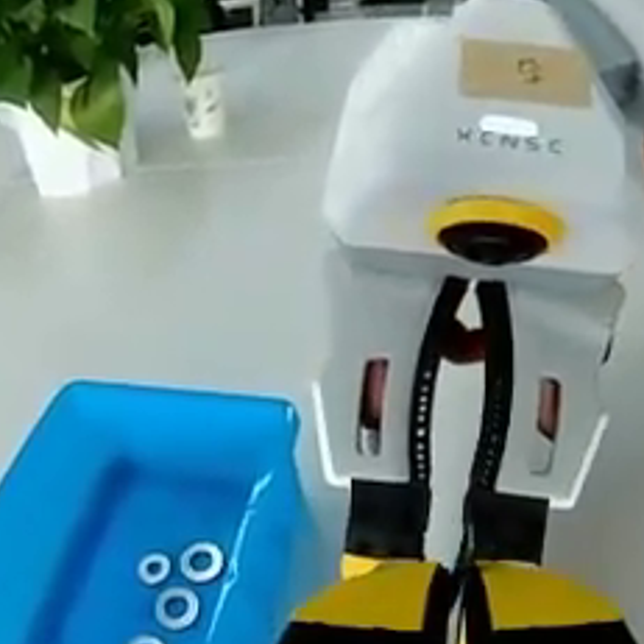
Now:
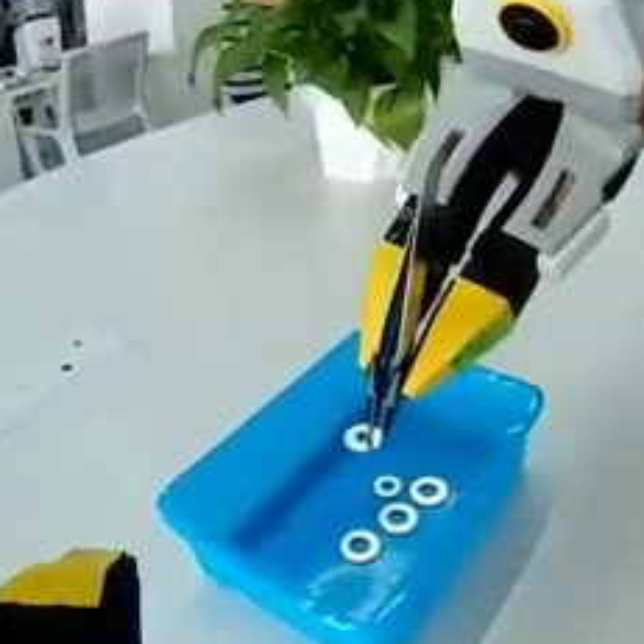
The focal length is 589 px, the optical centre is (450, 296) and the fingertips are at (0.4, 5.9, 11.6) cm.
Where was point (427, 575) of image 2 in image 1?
out of view
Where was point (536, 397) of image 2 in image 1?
[290, 411]
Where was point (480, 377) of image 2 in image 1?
[223, 402]
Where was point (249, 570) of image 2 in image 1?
out of view
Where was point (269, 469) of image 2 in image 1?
[24, 584]
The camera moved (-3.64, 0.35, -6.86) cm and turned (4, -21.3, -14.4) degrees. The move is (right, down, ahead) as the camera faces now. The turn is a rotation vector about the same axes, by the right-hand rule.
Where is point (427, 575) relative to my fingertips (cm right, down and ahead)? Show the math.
Match in image 1: out of view, so can't triangulate
Estimated depth ~ 22.2 cm
Right of the camera ~ -0.9 cm
Down from the camera ~ 11.5 cm
Offset = (right, down, depth) - fingertips = (-0.9, 11.5, 22.2) - (0.4, 5.9, 11.6) = (-1.3, 5.6, 10.6) cm
Would the fingertips close on that exact spot? no
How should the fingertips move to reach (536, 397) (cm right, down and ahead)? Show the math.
Match in image 1: (290, 411)
Lens distortion: too large to triangulate
Estimated depth ~ 29.8 cm
Right of the camera = (x - centre x) * depth / focal length = (536 - 450) * 29.8 / 589 = 4.4 cm
Down from the camera = (y - centre y) * depth / focal length = (397 - 296) * 29.8 / 589 = 5.1 cm
Offset = (right, down, depth) - fingertips = (4.4, 5.1, 29.8) - (0.4, 5.9, 11.6) = (4.0, -0.8, 18.2) cm
Would the fingertips close on that exact spot? no
